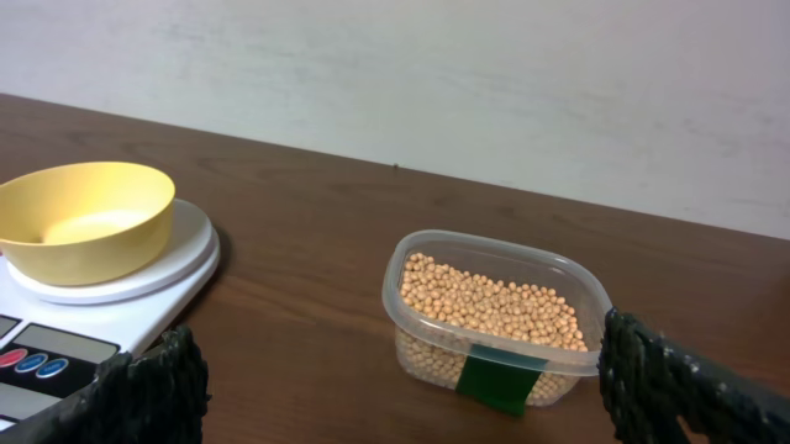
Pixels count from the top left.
Q: need the TCP aimed at the green label near (498, 382), camera frame up or down?
A: Down, in the image.
Q: Please report the distance between the fingertips and the white round-topped scale near (190, 244).
A: Something like 0.290 metres.
Q: Looking down the gripper's axis, how far ahead of the tips is the green label near (498, 382)?
A: 0.123 metres.
Q: is the green label near (498, 382) on the gripper's right side
True or false?
A: True.
Q: Sideways, where's the bowl near (87, 211) compared to the fingertips?
A: 0.253 metres left.
